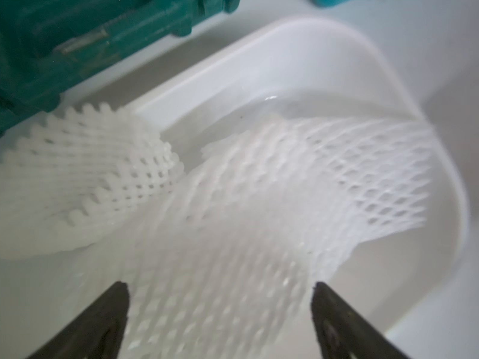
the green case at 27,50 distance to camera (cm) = 12.8
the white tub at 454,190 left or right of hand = right
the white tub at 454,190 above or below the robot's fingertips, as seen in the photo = above
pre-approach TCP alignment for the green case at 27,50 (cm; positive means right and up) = (-12.3, +9.8)
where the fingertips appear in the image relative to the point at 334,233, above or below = below
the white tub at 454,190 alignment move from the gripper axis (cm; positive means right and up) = (+12.8, +3.3)
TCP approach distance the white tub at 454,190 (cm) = 3.3
